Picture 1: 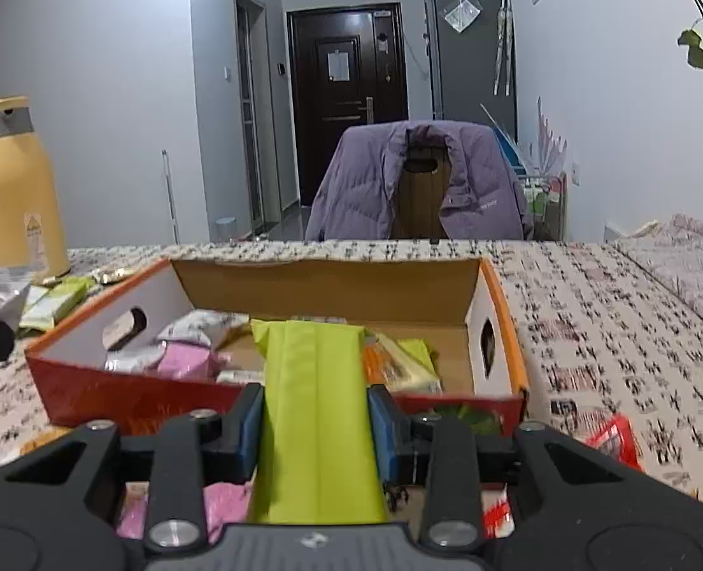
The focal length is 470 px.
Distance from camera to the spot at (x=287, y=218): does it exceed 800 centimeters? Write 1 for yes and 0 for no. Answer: 0
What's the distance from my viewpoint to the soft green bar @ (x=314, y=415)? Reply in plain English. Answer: It's 12 centimeters away.
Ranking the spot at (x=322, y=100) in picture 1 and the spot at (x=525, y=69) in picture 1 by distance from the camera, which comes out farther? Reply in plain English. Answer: That's the spot at (x=322, y=100) in picture 1.
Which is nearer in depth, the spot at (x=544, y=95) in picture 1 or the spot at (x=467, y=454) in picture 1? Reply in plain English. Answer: It's the spot at (x=467, y=454) in picture 1.
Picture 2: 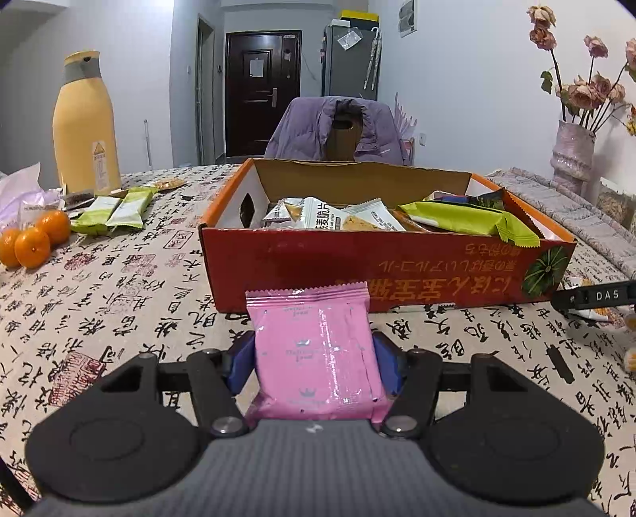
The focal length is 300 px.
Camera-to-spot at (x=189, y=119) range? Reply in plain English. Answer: Around 277 centimeters.
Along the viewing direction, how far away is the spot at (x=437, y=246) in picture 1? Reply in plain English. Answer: Estimated at 73 centimeters.
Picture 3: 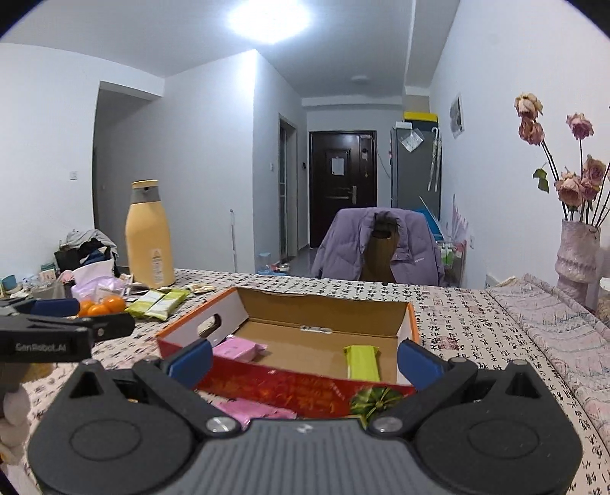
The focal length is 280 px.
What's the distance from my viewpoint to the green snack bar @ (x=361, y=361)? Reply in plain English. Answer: It's 38 centimeters away.
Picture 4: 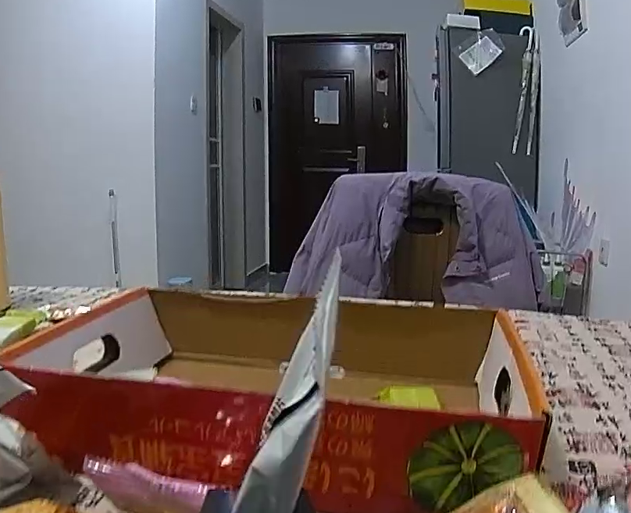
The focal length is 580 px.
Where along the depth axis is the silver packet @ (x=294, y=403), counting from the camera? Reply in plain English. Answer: 11 centimeters, roughly.
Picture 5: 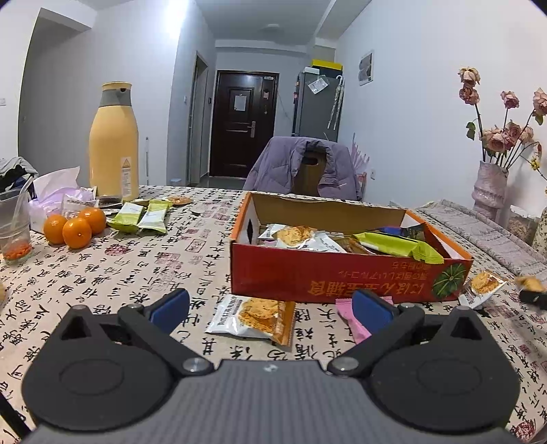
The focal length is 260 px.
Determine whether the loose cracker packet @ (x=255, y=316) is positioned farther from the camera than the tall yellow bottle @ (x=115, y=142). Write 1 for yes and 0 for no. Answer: 0
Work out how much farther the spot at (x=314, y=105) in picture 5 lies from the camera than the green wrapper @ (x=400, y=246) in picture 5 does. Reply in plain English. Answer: Around 263 centimeters, I think.
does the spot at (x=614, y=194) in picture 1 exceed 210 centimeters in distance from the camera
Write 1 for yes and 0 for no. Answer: 0
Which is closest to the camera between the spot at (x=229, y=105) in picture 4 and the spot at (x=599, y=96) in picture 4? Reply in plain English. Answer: The spot at (x=599, y=96) in picture 4 is nearer the lens.
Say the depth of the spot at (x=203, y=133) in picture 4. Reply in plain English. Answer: Close to 368 centimeters.
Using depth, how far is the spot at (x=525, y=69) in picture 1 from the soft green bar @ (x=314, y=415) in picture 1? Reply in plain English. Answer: About 295 centimeters apart.
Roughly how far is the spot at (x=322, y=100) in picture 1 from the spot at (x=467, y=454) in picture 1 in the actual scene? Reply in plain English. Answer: About 501 centimeters apart.
